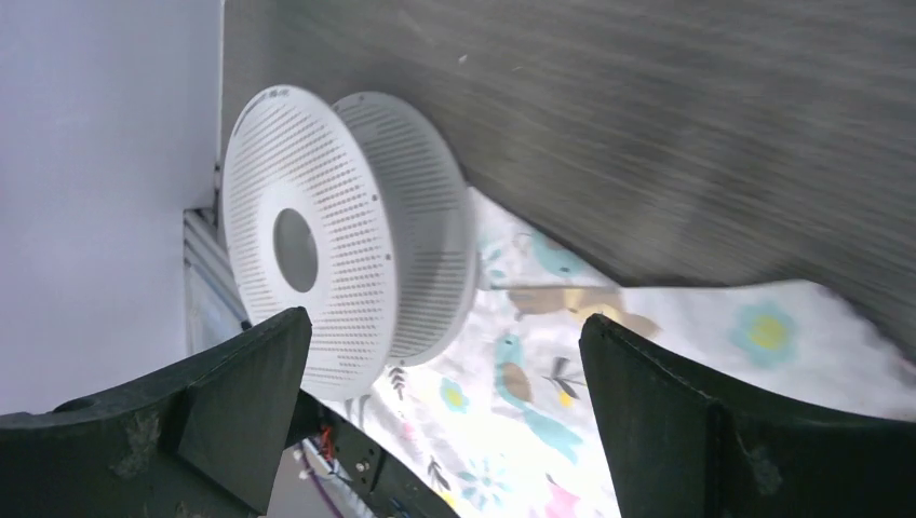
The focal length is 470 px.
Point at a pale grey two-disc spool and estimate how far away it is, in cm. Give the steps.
Position in the image: (408, 153)
Opposite edges: (389, 95), (444, 348)
Size in pixels = sqrt((444 - 389)^2 + (348 - 95)^2) = 259 px
Actual size ≈ 17.0 cm
Distance from the camera = focal length * actual size / size in pixels = 470 * 17.0 / 259 = 30.8 cm
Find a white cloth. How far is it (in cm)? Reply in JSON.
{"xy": [482, 416], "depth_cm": 30.0}
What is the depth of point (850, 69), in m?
0.154
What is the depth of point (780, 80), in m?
0.167
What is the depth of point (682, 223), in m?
0.201
